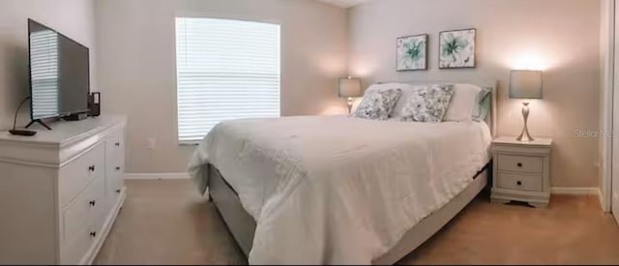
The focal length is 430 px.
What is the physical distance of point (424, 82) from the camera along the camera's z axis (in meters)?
4.57

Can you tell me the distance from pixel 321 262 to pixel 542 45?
3255mm

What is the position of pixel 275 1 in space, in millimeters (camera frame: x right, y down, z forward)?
(-399, -1530, 4953)

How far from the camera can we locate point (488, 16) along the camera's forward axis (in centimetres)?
403

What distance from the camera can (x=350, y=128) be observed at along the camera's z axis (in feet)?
10.2

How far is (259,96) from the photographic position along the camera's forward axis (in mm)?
5000

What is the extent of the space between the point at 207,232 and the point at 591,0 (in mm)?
3569

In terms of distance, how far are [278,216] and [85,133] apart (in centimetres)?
134

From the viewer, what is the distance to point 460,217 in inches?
114

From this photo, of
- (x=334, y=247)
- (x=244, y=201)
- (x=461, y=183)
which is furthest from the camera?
(x=461, y=183)

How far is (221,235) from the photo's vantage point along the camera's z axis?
243cm

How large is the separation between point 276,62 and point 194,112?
1.13 meters

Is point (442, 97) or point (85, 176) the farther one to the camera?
point (442, 97)

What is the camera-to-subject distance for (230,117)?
4797 millimetres

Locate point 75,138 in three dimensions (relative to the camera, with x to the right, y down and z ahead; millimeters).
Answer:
(-1195, 30, 2180)

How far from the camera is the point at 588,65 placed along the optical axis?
3.59 m

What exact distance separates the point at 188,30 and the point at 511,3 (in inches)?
127

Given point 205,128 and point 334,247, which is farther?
point 205,128

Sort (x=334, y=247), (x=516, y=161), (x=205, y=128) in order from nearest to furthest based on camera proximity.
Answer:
(x=334, y=247) < (x=516, y=161) < (x=205, y=128)

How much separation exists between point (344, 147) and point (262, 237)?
62cm

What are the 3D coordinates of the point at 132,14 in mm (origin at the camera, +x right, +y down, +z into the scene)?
(-1834, -1226, 4426)

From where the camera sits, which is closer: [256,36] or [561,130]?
[561,130]

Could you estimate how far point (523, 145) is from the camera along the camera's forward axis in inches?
135
